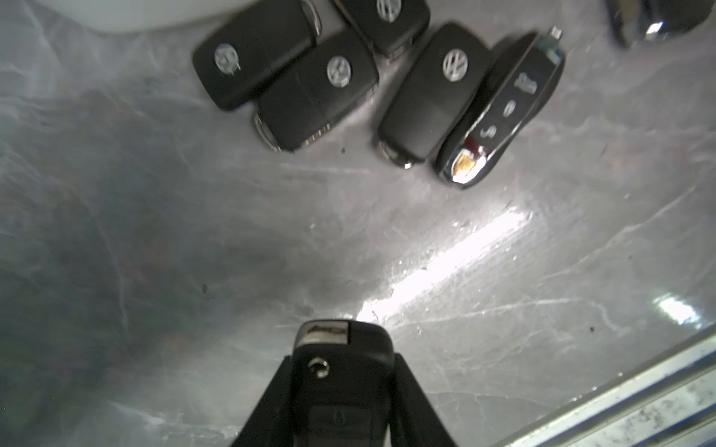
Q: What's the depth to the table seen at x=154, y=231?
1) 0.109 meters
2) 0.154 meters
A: 2) 0.154 meters
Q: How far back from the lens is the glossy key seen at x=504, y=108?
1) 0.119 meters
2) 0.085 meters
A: 1) 0.119 meters
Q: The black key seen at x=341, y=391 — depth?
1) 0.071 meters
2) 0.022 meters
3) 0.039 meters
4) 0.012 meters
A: 1) 0.071 meters
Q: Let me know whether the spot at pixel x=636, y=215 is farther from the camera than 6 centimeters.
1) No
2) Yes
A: 2) Yes
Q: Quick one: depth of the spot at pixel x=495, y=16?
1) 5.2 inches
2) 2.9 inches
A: 1) 5.2 inches
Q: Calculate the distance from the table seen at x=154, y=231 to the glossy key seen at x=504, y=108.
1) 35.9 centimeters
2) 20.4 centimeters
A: 2) 20.4 centimeters
